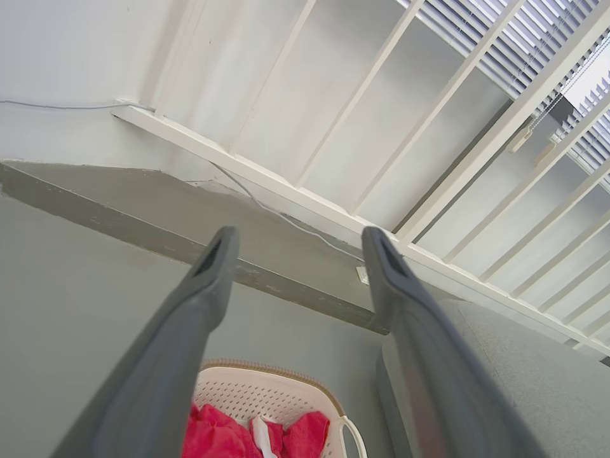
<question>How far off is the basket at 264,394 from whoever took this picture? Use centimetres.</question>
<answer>about 52.6 cm</answer>
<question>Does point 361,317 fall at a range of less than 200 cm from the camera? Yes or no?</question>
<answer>yes</answer>
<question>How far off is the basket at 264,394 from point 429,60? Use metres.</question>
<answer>about 0.977 m</answer>
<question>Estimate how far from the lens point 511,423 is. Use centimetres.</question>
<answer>about 5.5 cm</answer>
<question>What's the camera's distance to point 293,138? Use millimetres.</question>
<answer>about 1009 mm</answer>
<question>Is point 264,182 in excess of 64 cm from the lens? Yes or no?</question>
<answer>yes</answer>
